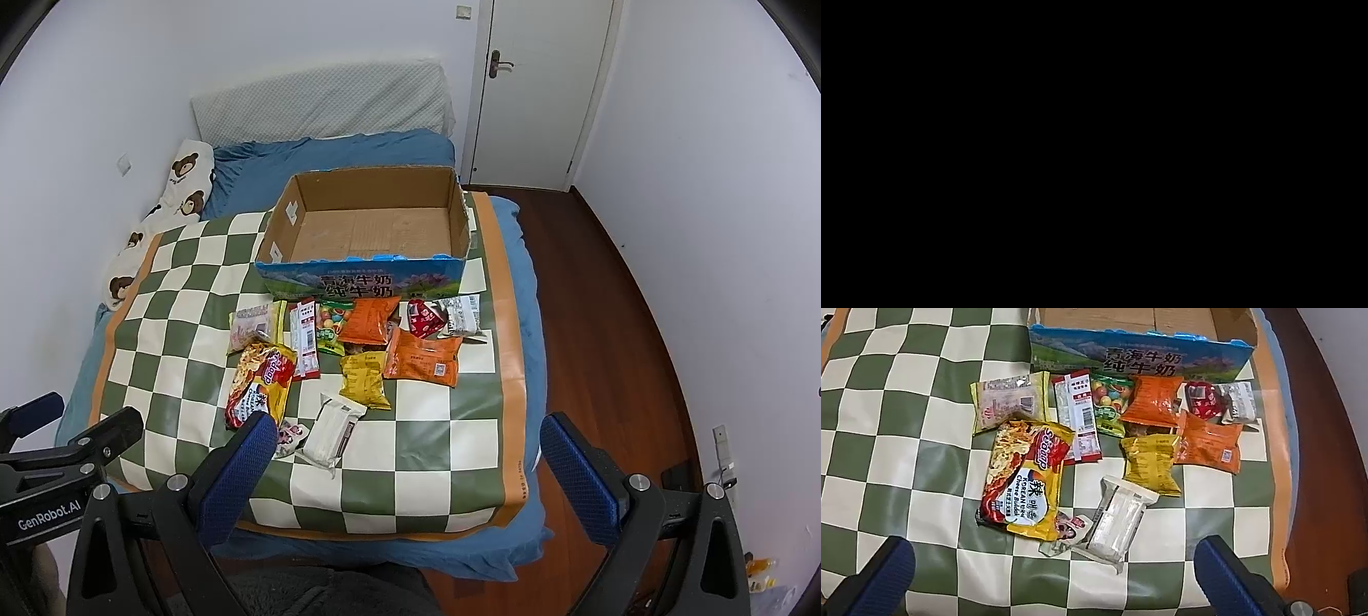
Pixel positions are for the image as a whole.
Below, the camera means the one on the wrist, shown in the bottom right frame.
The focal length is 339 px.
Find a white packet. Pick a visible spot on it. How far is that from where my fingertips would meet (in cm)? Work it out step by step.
Where the fingertips would meet: pixel (1054, 526), depth ≈ 13.1 cm
White packet: pixel (1118, 519), depth ≈ 36.4 cm
Ahead = object depth − fingertip depth = 36.4 − 13.1 = 23.3 cm
Right of the fingertips ≈ 7.0 cm
Down from the fingertips ≈ 5.6 cm
Distance = √(ahead² + right² + down²) = √(23.3² + 7.0² + 5.6²) = 25.0 cm
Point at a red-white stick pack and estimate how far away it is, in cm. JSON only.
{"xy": [1079, 414], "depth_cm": 42.0}
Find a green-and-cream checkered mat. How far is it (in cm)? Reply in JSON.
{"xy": [897, 417], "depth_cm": 41.6}
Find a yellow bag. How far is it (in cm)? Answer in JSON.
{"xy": [1148, 464], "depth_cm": 39.4}
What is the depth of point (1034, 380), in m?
0.428
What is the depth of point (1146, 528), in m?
0.368
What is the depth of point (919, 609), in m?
0.334
